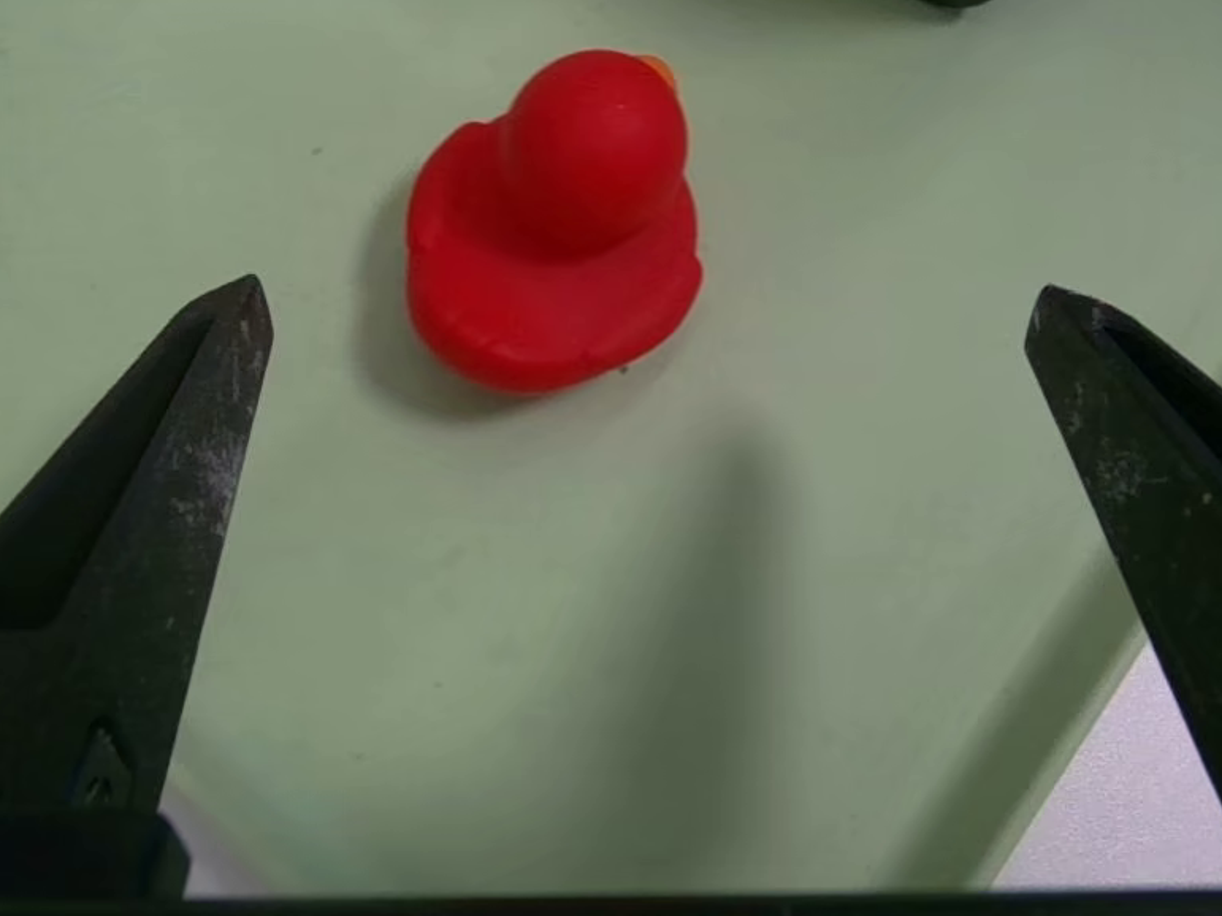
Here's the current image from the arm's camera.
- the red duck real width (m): 0.043
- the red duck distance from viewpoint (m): 0.143
